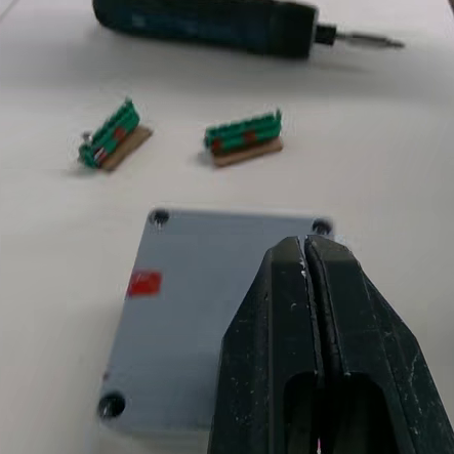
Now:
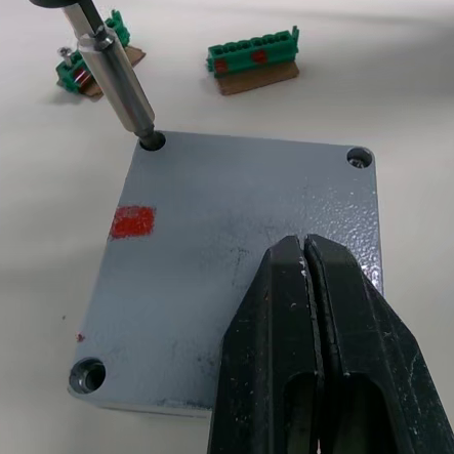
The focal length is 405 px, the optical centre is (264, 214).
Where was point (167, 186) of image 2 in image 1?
[172, 253]
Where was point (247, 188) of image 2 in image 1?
[234, 253]
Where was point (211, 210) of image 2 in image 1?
[206, 272]
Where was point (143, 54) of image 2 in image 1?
[150, 133]
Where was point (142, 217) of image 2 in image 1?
[152, 279]
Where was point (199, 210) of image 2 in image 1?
[197, 272]
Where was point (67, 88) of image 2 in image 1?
[86, 164]
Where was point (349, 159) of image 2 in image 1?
[315, 226]
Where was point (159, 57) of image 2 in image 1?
[164, 136]
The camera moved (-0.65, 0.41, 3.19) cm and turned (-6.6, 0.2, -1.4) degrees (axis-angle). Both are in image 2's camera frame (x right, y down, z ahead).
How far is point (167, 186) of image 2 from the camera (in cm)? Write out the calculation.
Match in image 1: (172, 253)
Lens distortion: small
With the camera's turn undone = (172, 253) rotated by (6.6, -0.2, 1.4) degrees = (171, 204)
Disparity in y = 204 - 186 = 18 px
Pixels from centre = 204 - 214 = -10 px
Depth = (focal length * move down - pixels from centre * move ahead) / disparity = (405 * 0.41 - (-10) * 3.19) / 18 = (166.05 - (-31.9)) / 18 = 197.95 / 18 = 11.0 cm
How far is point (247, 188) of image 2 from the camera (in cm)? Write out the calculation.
Match in image 1: (234, 253)
Lens distortion: small
With the camera's turn undone = (234, 253) rotated by (6.6, -0.2, 1.4) degrees = (232, 205)
Disparity in y = 205 - 188 = 17 px
Pixels from centre = 205 - 214 = -9 px
Depth = (focal length * move down - pixels from centre * move ahead) / disparity = (405 * 0.41 - (-9) * 3.19) / 17 = (166.05 - (-28.71)) / 17 = 194.76 / 17 = 11.5 cm
